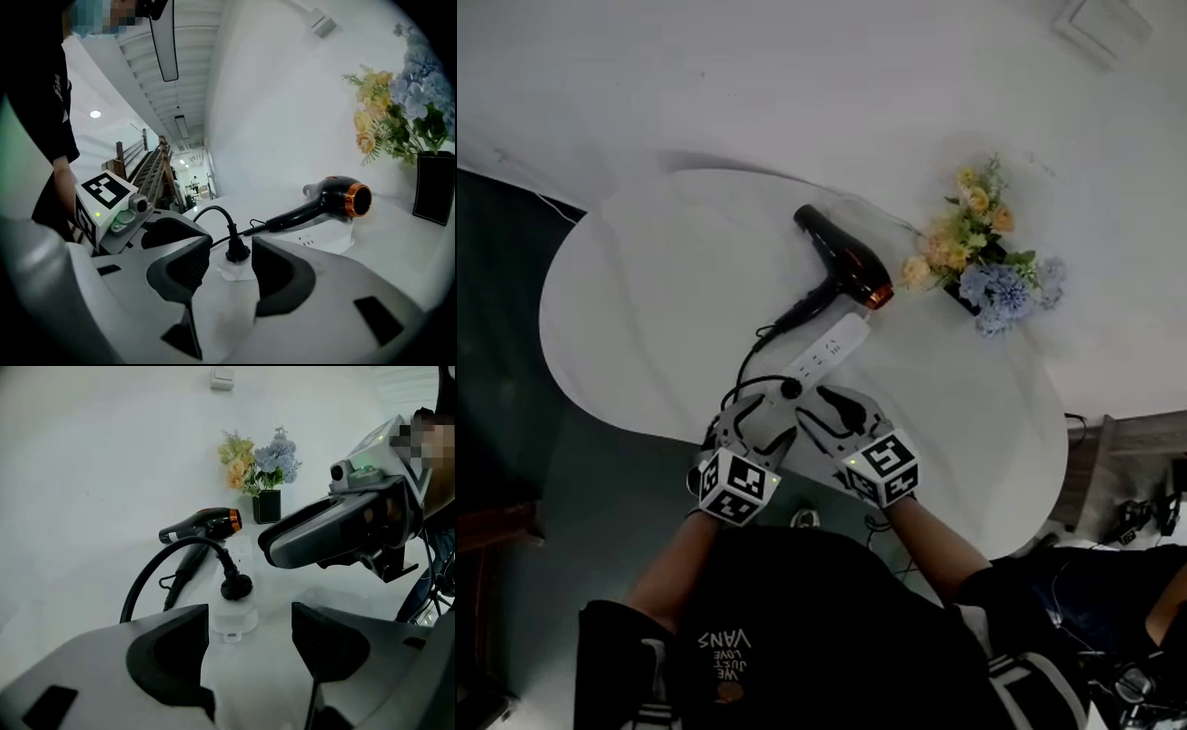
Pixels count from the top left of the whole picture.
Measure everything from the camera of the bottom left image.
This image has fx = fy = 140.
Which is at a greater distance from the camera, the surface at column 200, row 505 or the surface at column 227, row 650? surface at column 200, row 505
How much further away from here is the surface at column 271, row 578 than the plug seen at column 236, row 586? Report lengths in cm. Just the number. 7.1
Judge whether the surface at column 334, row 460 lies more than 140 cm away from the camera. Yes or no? no
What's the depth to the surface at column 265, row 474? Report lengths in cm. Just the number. 35.5
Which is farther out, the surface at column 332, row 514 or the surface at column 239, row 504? surface at column 239, row 504
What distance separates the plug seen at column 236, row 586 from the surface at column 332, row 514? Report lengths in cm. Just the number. 11.7
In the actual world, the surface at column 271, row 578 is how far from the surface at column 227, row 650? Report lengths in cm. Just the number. 13.1
